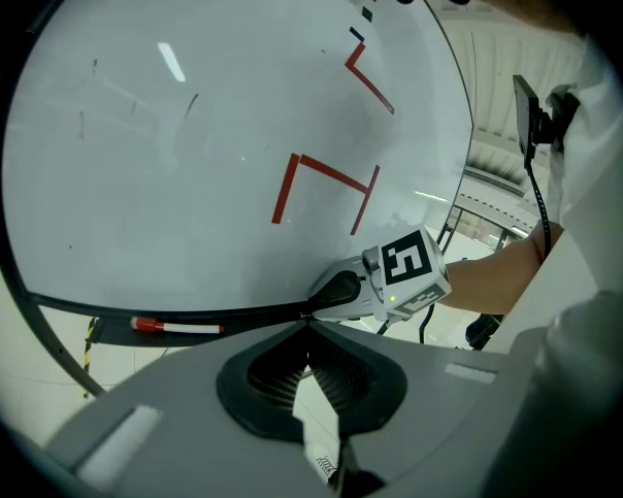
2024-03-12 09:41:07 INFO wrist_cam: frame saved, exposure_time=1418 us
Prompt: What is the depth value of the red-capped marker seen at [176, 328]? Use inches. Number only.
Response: 5.4

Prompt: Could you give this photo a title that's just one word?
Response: Whiteboard

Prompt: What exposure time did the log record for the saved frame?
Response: 1418 us

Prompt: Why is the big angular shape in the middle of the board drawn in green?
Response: It isn't green; it's red.

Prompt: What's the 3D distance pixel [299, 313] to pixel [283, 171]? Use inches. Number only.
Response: 8.5

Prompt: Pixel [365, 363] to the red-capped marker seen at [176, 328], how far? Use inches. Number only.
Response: 8.1

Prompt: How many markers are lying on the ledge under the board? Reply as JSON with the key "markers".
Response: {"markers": 1}

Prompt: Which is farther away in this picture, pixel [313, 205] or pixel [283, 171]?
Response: pixel [313, 205]

